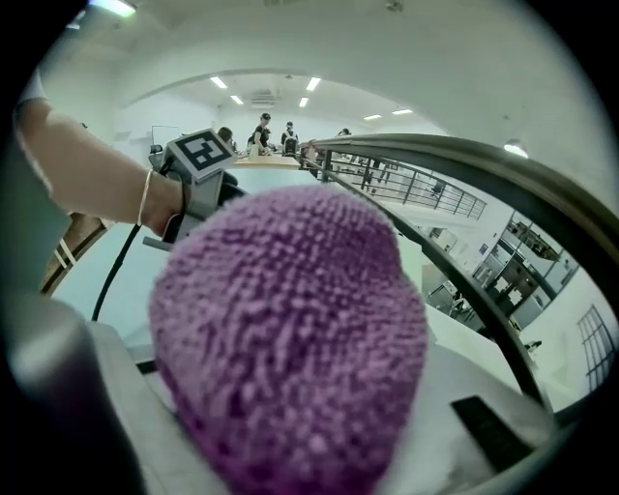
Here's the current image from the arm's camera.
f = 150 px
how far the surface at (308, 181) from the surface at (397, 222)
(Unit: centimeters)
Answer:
It's about 57.8 centimeters.
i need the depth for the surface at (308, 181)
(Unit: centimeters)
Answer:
Depth: 79.6 centimeters.
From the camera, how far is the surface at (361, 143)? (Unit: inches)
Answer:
Its depth is about 19.7 inches.
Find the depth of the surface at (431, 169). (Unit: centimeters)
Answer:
It's about 25.0 centimeters away.
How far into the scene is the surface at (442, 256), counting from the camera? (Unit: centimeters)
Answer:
24.3 centimeters or so.
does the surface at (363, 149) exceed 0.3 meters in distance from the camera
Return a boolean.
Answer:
True
